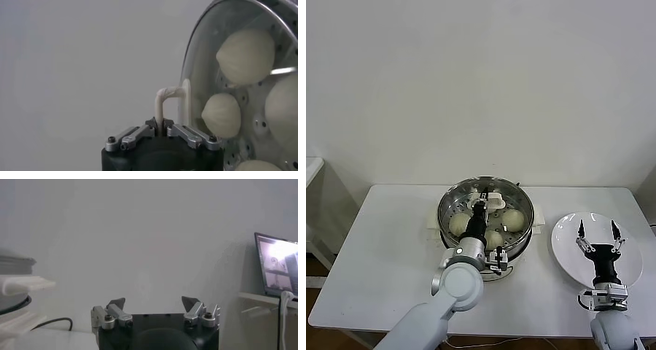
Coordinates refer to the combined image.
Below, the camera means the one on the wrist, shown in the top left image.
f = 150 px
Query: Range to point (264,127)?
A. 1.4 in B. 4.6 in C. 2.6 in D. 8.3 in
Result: D.
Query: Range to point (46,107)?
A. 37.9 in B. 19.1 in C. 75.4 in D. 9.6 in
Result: B.
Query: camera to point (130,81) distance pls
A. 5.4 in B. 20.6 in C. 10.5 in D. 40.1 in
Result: B.
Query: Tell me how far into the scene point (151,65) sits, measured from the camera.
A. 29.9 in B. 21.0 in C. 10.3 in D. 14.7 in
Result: B.
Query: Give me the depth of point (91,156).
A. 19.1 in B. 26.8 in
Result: A.
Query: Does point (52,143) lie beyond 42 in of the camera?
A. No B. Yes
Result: A.
